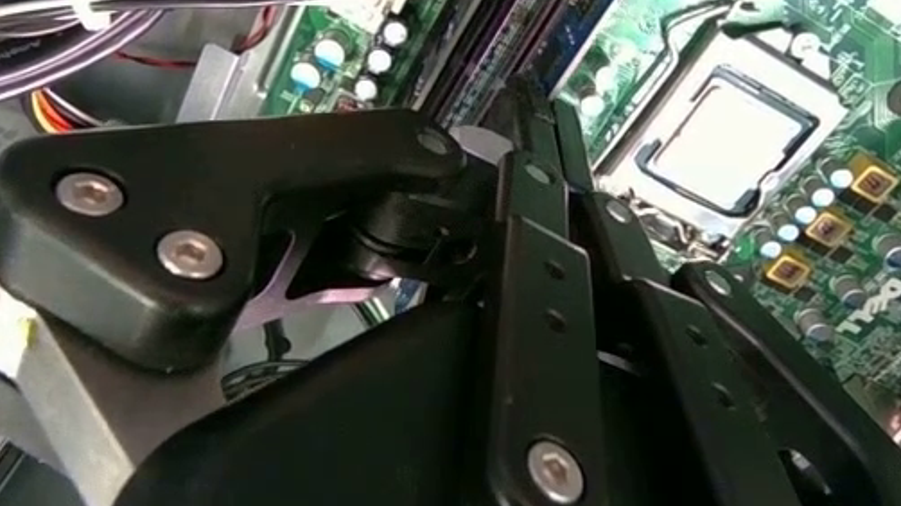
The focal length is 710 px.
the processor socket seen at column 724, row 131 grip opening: 54 mm
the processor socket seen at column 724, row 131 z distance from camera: 197 mm
